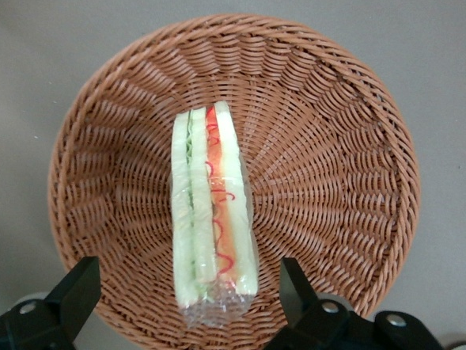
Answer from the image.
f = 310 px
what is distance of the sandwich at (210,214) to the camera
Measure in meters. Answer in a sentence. The depth is 0.190 m.
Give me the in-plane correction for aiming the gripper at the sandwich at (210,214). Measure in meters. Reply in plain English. 0.010 m right and 0.016 m up to line up with the sandwich at (210,214).
